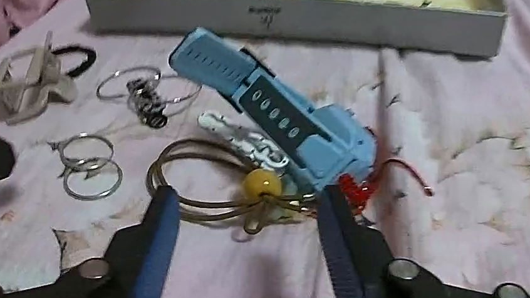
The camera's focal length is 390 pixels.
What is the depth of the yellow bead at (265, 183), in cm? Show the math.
Actual span ~ 1.7 cm
Edge pixels: (242, 186), (281, 182)
Apparent span = sqrt((281 - 242)**2 + (186 - 182)**2) = 39 px
Depth = focal length * actual span / apparent span = 390 * 1.7 / 39 = 17.0 cm
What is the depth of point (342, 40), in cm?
26.8
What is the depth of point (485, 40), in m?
0.23
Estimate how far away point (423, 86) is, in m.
0.22
